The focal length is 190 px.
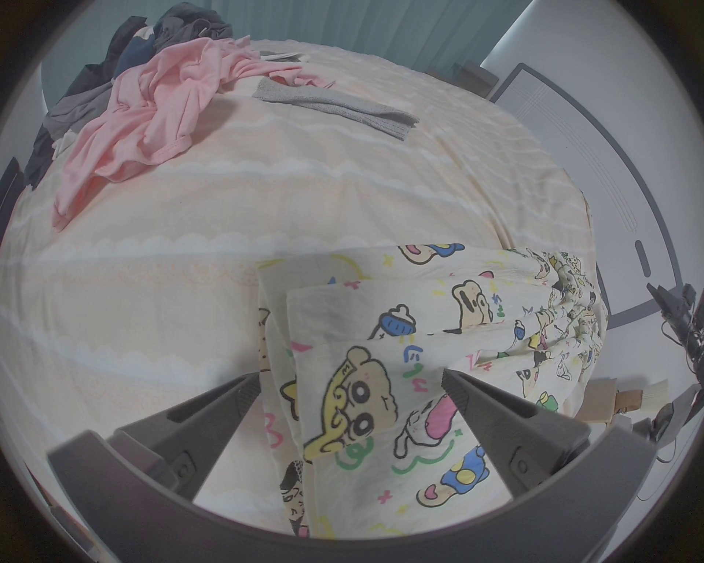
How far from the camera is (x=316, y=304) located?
0.244 ft

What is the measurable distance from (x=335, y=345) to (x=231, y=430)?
0.203 ft

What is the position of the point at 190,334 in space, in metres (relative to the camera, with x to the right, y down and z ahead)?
(-0.089, 0.029, 0.084)

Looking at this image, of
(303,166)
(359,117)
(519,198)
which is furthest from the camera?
(519,198)

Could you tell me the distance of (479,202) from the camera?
205mm

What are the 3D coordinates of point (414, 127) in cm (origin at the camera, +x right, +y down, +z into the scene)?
(9.8, -23.9, 23.6)

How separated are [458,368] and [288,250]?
124 mm

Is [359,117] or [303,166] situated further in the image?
[359,117]

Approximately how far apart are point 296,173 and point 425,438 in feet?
0.664

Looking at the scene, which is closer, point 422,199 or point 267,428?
point 267,428

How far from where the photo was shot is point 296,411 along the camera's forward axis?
0.225 feet

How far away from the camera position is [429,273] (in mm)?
111

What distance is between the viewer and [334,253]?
0.332ft

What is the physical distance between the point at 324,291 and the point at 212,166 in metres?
0.152

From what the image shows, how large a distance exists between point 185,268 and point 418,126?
1.154 feet

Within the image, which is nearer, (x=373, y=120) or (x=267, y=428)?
(x=267, y=428)

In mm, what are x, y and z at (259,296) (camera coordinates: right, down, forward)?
(-53, 8, 101)

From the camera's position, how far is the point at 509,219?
0.745 ft

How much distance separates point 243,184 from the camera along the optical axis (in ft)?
0.405

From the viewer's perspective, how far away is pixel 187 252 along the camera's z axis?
9.7cm

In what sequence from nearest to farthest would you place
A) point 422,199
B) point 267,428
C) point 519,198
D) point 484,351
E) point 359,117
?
point 267,428 < point 484,351 < point 422,199 < point 359,117 < point 519,198

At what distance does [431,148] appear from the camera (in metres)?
0.223

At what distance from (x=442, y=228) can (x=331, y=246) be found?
11.1 cm
